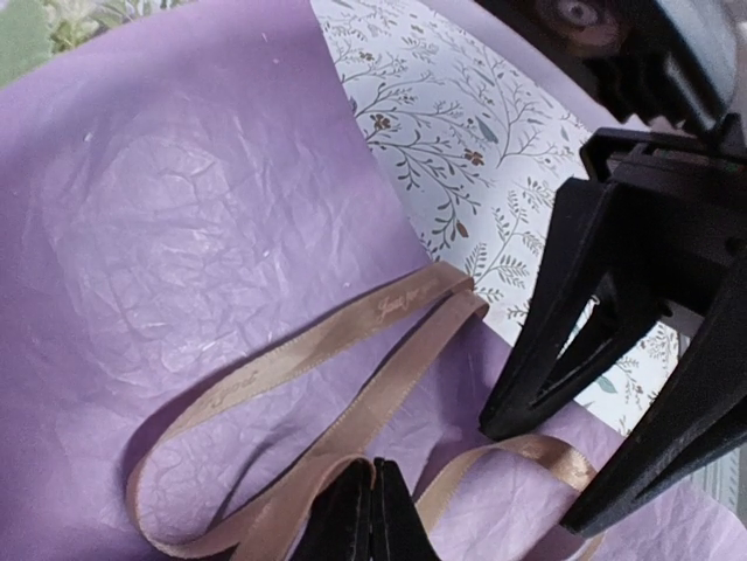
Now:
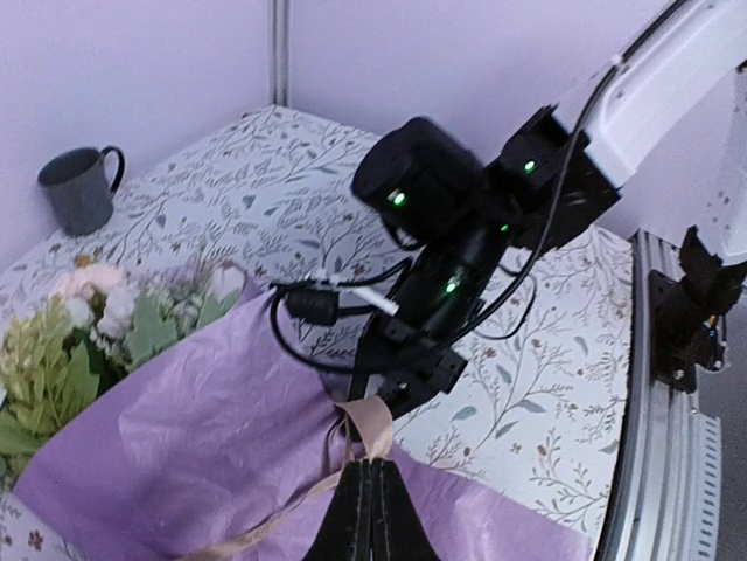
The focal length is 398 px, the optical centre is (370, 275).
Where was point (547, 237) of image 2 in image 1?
moved
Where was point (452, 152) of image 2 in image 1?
moved
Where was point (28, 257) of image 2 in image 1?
out of view
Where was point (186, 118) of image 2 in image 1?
out of view
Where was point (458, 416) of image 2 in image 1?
hidden
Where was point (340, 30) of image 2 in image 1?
out of view
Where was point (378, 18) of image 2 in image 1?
out of view
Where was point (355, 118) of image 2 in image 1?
out of view
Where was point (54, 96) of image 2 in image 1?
out of view
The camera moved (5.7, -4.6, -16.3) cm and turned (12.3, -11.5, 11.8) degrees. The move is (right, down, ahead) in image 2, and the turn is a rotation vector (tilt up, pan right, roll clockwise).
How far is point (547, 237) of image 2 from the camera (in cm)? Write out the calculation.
Match in image 1: it moved, so can't triangulate
Depth ≈ 24.1 cm
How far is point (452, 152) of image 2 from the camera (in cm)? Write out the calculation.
Match in image 1: it moved, so can't triangulate
Depth ≈ 23.0 cm
